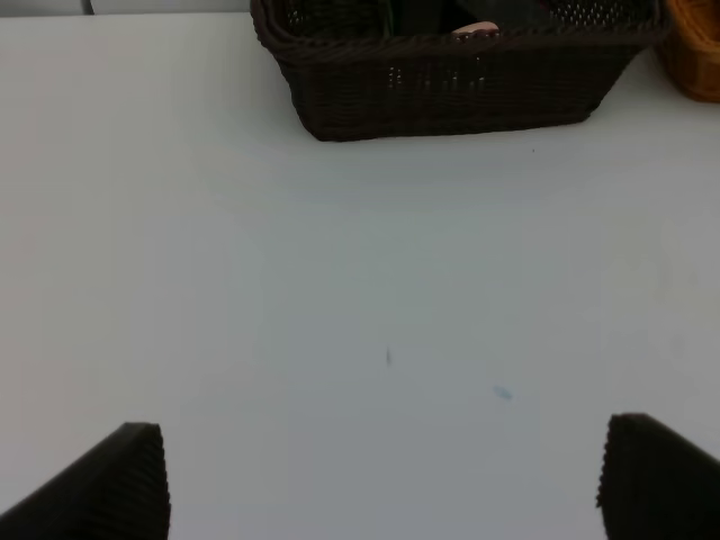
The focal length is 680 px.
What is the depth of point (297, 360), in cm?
42.6
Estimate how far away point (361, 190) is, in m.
0.51
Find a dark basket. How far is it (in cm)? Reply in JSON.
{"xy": [450, 84], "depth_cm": 49.1}
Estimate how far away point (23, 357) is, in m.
0.42
